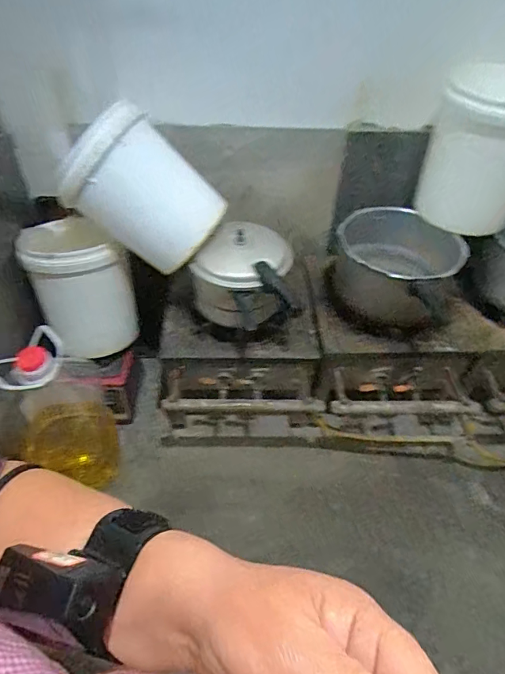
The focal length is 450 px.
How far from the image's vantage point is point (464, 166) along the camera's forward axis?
1.332 meters

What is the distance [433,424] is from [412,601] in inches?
21.63

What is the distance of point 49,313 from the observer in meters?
1.300

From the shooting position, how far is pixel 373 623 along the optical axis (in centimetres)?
19.0

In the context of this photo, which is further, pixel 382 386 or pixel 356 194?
pixel 356 194

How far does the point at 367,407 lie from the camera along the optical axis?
1.286m

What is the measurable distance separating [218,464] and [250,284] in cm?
67.6

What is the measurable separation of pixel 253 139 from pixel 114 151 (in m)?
0.489

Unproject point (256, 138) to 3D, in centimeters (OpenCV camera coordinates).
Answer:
(1.3, -61.6, 138.5)

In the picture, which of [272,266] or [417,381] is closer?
[272,266]

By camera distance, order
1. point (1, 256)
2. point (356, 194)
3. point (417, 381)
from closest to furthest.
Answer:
point (1, 256)
point (417, 381)
point (356, 194)

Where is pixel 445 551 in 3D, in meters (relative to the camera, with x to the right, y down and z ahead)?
(0.560, 0.621, 1.314)

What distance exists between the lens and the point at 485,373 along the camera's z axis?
53.45 inches

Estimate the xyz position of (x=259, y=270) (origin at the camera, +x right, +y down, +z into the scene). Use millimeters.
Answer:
(20, -178, 1205)

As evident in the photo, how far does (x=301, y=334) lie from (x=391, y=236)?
0.428m

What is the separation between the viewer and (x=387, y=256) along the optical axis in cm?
140.9

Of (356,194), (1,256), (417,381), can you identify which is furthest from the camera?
(356,194)

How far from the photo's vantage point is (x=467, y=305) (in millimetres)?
1425

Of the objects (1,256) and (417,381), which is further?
(417,381)

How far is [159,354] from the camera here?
141.6 cm

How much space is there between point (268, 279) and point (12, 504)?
3.266 ft

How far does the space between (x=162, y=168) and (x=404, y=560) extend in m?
1.292

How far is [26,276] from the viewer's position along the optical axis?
1.242 metres
